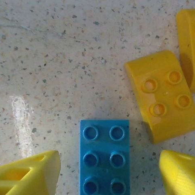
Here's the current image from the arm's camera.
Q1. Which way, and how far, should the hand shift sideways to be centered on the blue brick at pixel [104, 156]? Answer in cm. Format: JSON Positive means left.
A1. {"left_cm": 0.3}

